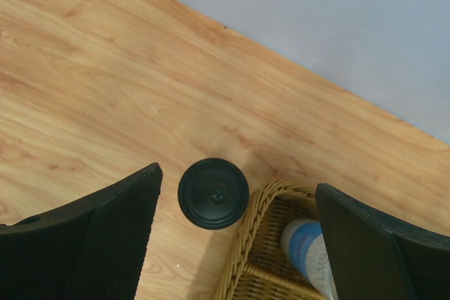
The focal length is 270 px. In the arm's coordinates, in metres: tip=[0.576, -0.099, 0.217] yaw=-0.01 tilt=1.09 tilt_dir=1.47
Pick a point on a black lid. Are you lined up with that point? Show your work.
Black lid: pixel (212, 185)
Spot straight below the gripper: (221, 194)
Gap right in the image ~ -0.008 m
Gap up in the image ~ 0.007 m
Image right, in the arm's axes = (cos(yaw), sin(yaw)) = (cos(-0.01), sin(-0.01)) = (1.000, -0.010)
Image up, in the arm's axes = (-sin(yaw), cos(yaw)) = (0.010, 1.000)
Move = gap right * image right + gap up * image up = -0.008 * (1.000, -0.010) + 0.007 * (0.010, 1.000) = (-0.008, 0.007) m
Target = tip + move = (0.576, -0.099) + (-0.008, 0.007) = (0.568, -0.092) m
Length of the move = sqrt((-0.008)**2 + 0.007**2) = 0.011 m
Lined up (within 0.02 m)? 0.011 < 0.02, so yes
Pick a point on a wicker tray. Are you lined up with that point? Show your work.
Wicker tray: pixel (260, 276)
Spot straight below the gripper: (221, 194)
Gap right in the image ~ 0.047 m
Gap up in the image ~ -0.079 m
Image right, in the arm's axes = (cos(yaw), sin(yaw)) = (cos(-0.01), sin(-0.01)) = (1.000, -0.010)
Image up, in the arm's axes = (-sin(yaw), cos(yaw)) = (0.010, 1.000)
Move = gap right * image right + gap up * image up = 0.047 * (1.000, -0.010) + (-0.079) * (0.010, 1.000) = (0.046, -0.079) m
Target = tip + move = (0.576, -0.099) + (0.046, -0.079) = (0.622, -0.178) m
Length of the move = sqrt(0.046**2 + (-0.079)**2) = 0.091 m
Lined up (within 0.02 m)? 0.091 >= 0.02, so no
